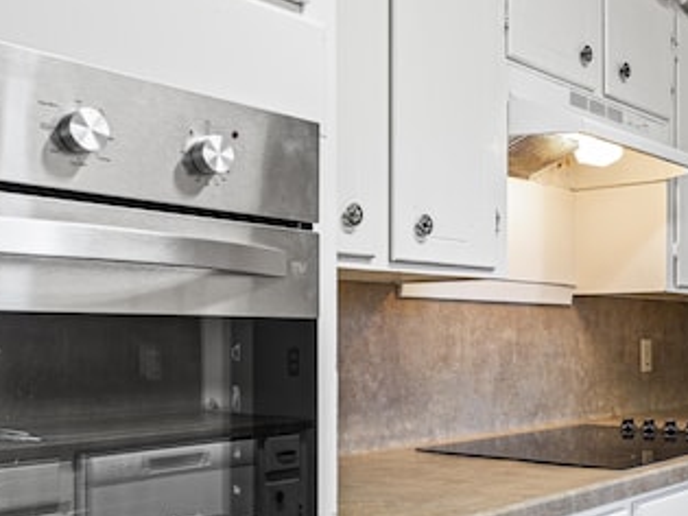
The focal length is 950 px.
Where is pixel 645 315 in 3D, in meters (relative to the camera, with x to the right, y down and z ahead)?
(1.10, 0.21, 3.35)

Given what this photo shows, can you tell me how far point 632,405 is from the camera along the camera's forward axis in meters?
3.27

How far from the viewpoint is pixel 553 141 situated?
2.18 m

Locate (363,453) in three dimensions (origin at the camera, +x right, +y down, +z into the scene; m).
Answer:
(0.05, 0.46, 2.23)

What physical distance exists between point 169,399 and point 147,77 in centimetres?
36

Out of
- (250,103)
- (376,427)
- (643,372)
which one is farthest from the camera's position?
(643,372)

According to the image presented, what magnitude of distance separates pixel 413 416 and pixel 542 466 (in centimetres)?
46

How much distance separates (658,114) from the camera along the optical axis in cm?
267

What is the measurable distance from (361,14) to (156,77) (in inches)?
30.1

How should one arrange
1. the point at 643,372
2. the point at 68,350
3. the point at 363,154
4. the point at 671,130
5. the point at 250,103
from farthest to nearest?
the point at 643,372 > the point at 671,130 > the point at 363,154 > the point at 250,103 > the point at 68,350

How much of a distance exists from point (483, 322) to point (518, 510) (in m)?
1.11

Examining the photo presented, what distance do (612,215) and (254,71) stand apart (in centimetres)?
187

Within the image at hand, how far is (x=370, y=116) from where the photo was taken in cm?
180

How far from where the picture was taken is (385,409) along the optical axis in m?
2.30

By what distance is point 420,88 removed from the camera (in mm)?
1891

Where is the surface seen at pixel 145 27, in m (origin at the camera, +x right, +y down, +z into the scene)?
(-0.22, -0.25, 1.11)

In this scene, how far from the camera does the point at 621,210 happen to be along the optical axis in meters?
2.81

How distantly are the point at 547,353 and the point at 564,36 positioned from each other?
1.01 meters

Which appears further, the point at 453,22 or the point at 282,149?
the point at 453,22

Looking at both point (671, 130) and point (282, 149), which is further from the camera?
point (671, 130)

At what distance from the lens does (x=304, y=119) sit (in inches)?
49.8

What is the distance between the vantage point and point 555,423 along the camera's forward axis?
288cm
